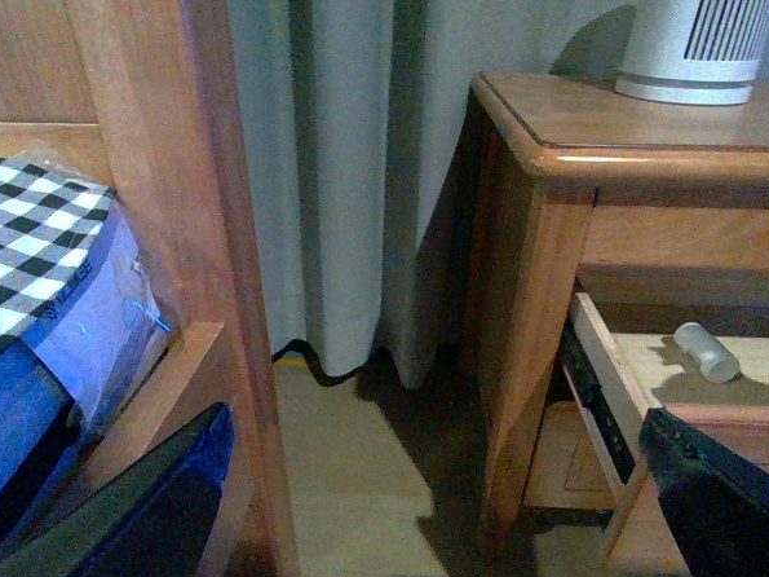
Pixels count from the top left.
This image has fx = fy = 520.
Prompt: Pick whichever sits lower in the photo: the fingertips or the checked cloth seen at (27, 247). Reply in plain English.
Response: In the photo, the fingertips appear lower than the checked cloth seen at (27, 247).

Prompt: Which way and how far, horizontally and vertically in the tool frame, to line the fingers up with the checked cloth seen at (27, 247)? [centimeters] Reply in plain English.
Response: To center the checked cloth seen at (27, 247) on the tool axis, the gripper moves 17.7cm left and 2.2cm down.

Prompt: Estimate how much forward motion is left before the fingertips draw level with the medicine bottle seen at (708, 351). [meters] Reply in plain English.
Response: Depth-wise, along the approach, the medicine bottle seen at (708, 351) lies in front of the fingers by 0.247m.

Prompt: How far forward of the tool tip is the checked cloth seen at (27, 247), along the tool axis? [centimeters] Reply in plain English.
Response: The checked cloth seen at (27, 247) lies ahead of the gripper tips, along the gripper axis, by 14.6cm.

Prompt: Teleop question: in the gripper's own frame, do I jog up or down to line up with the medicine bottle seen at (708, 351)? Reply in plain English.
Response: To aim directly at the medicine bottle seen at (708, 351), the end effector must shift, in its own frame, down.

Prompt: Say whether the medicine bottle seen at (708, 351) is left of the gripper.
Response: No.

